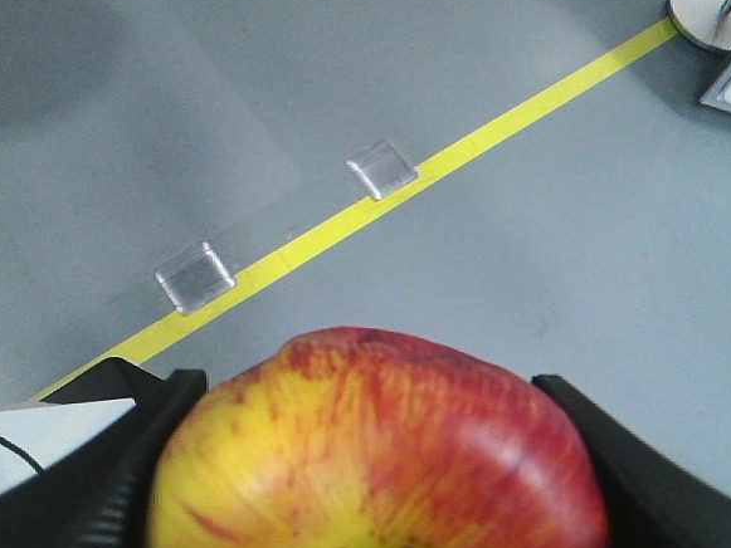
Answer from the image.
What is the Euclidean distance between the surface at column 544, row 262 and the surface at column 666, row 435?
around 37.6 cm
What is the Euclidean distance between the surface at column 449, row 466 and the surface at column 61, row 295?
around 121.2 cm
What is the Euclidean distance between the surface at column 67, row 482 and the surface at column 657, row 199?
around 138.7 cm
Is the surface at column 67, row 482 more in the foreground than the surface at column 657, row 199? Write 1 for yes and 0 for no.
1
The surface at column 544, row 262 closer than 80 cm to the lens? Write 1 for yes and 0 for no.
0
Along the viewing direction, how far away is the surface at column 449, row 466?
around 8.7 cm
Tell me which of the surface at column 61, row 295 and the surface at column 639, row 131 sits nearer to the lens.
the surface at column 61, row 295
If I'm looking through this camera, how far away is the surface at column 666, row 435?
around 109.9 cm
